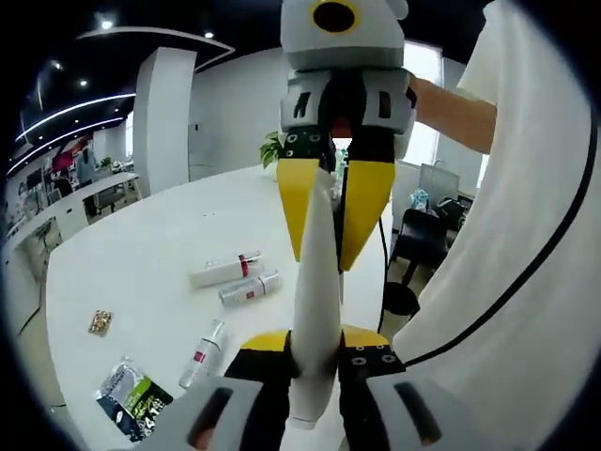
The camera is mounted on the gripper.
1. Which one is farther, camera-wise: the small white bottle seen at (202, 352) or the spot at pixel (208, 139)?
The spot at pixel (208, 139) is more distant.
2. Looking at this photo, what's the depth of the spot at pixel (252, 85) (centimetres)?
221.2 cm or so.
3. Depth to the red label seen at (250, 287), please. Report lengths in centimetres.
About 33.7 cm from the camera.
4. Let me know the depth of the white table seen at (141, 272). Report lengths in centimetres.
Close to 34.3 cm.
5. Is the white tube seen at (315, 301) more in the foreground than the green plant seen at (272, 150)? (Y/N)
Y
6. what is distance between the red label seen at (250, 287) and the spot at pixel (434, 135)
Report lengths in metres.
Approximately 2.574 m.
